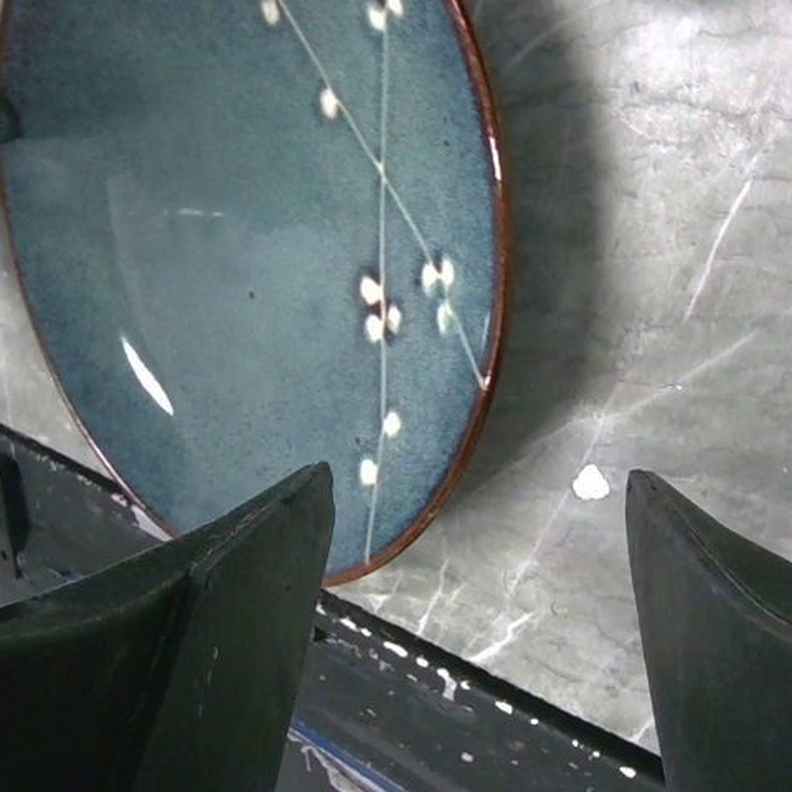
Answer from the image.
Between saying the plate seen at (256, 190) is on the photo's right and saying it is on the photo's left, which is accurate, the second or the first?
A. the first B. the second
B
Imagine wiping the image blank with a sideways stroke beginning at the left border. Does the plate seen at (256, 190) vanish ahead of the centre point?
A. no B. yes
B
